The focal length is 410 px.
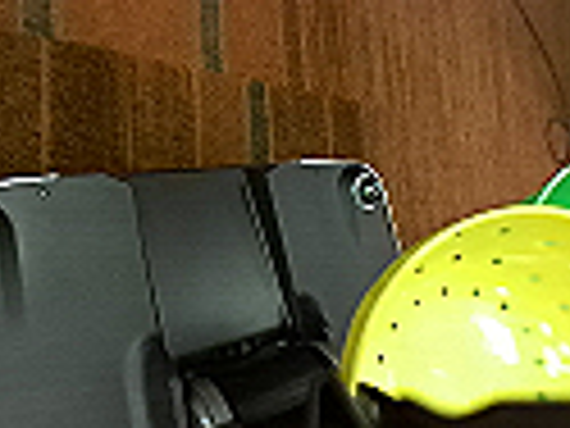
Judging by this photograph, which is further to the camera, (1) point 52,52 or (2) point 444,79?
(2) point 444,79

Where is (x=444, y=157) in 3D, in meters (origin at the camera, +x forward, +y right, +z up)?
(1.336, 0.505, 0.182)

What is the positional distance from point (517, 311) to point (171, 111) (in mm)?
765

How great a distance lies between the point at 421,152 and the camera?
1270 mm

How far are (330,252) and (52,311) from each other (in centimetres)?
37.7

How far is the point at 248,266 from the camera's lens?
581 millimetres

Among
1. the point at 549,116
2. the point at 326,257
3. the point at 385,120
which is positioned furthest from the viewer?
the point at 549,116

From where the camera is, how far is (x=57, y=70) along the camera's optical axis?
2.277 feet

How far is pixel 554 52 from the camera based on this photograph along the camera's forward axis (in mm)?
1949

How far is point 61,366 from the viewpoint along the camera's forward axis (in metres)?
0.405

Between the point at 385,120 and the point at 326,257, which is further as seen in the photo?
the point at 385,120

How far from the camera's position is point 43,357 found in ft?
1.311

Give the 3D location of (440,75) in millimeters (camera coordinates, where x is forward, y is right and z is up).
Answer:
(1378, 506, 457)

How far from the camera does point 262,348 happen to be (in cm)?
53.7

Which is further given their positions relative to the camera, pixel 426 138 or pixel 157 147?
pixel 426 138

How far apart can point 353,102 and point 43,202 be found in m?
0.873

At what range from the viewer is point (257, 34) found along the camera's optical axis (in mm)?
960

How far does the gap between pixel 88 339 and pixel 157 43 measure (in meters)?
0.613

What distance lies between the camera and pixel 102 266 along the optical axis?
1.450ft

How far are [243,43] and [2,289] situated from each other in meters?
0.735

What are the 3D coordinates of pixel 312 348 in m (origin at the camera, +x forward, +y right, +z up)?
(0.515, 0.033, -0.167)

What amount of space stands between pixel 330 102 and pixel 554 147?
127.4 cm

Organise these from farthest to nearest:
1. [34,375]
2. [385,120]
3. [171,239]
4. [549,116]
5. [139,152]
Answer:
[549,116]
[385,120]
[139,152]
[171,239]
[34,375]
